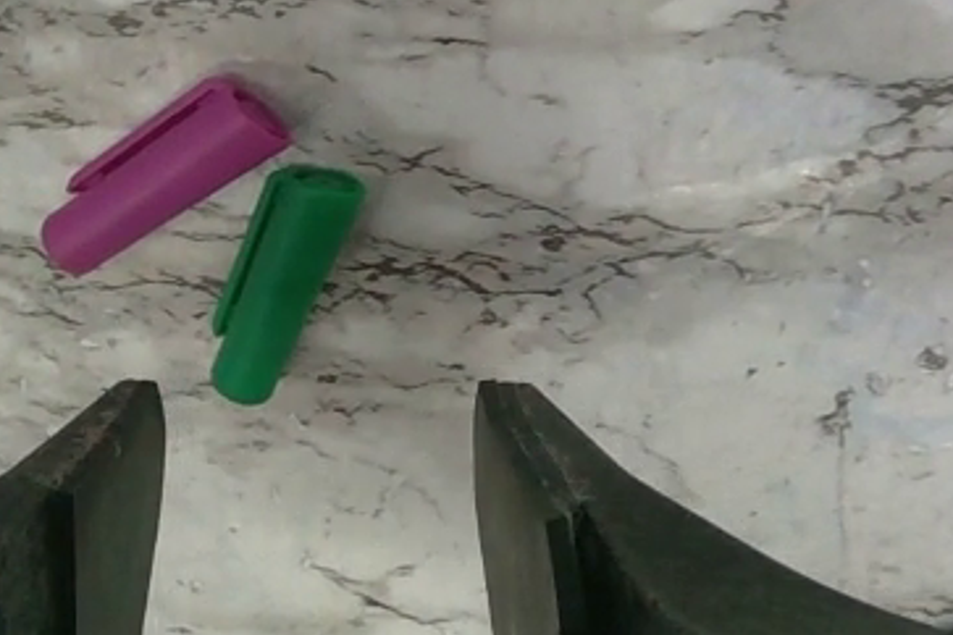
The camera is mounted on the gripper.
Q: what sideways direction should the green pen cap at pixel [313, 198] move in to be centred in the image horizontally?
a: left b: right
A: b
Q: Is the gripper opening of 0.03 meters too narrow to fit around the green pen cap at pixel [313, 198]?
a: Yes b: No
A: b
